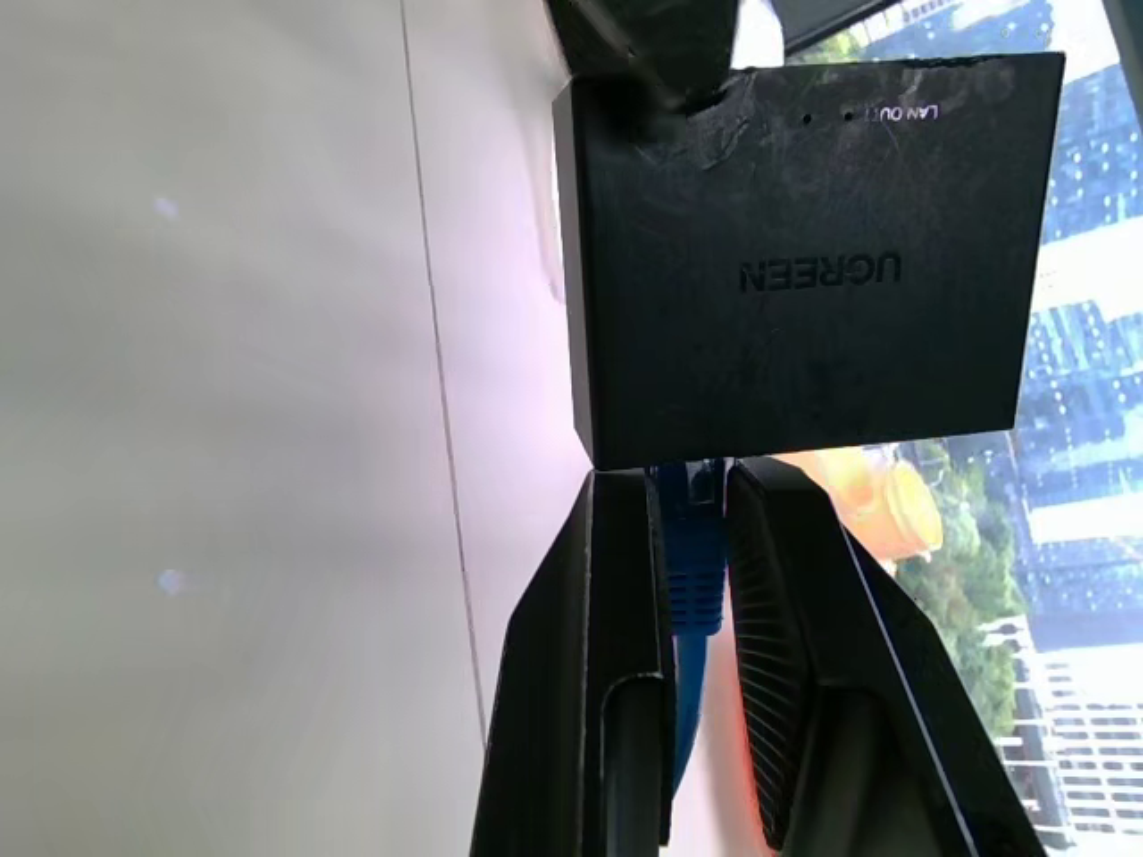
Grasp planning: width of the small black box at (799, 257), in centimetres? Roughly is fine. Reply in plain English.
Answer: Width-wise, the small black box at (799, 257) comes in at 6 cm.
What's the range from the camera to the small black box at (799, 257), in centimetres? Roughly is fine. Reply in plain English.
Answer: In this image, the depth of the small black box at (799, 257) is roughly 8 cm.
